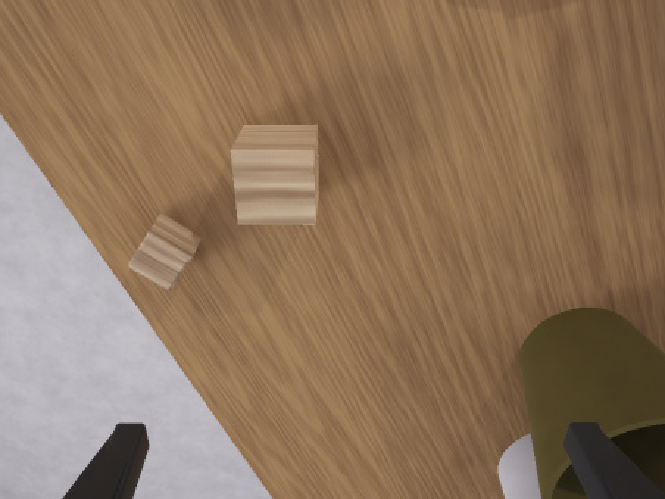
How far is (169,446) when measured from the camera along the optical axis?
145.0 centimetres

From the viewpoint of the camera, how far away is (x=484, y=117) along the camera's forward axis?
0.240 metres

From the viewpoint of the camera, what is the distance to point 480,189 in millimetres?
256

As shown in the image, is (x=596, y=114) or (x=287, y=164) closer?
(x=287, y=164)

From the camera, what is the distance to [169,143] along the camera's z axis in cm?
24.8

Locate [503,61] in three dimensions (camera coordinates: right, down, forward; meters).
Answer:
(0.069, -0.076, 0.229)

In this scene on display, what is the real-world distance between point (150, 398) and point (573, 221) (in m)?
1.291

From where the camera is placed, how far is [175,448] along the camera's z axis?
1.452 m

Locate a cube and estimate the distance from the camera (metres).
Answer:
(275, 174), 0.220 metres

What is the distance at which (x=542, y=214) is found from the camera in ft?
0.859

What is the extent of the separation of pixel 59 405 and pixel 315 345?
1.319m

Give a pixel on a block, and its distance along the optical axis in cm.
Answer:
[165,252], 25.0 cm

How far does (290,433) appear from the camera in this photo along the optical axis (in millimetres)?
335

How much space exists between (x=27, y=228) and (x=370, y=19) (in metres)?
1.124

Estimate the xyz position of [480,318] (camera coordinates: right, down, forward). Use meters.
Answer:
(0.075, 0.035, 0.291)

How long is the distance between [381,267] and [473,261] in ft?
0.144

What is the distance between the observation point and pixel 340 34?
0.225m

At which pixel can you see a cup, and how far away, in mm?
(609, 392), 226 mm

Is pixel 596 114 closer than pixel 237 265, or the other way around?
pixel 596 114

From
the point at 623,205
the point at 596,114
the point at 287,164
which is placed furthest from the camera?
the point at 623,205
